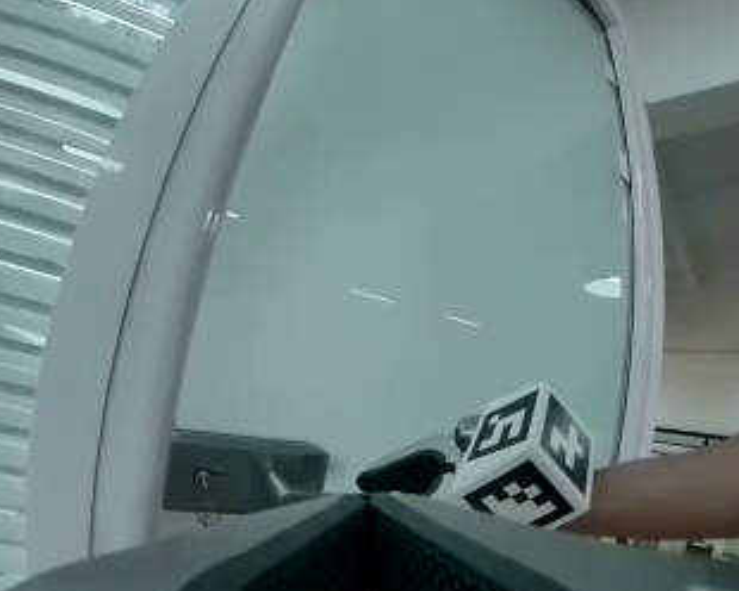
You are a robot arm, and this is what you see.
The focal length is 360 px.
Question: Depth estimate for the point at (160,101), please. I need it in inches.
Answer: 6.3

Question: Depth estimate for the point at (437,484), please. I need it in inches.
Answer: 12.4

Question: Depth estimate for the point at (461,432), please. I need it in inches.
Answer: 10.7

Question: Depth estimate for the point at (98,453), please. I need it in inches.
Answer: 5.2

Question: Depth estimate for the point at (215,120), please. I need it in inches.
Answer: 7.1

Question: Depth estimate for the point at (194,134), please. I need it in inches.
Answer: 6.7

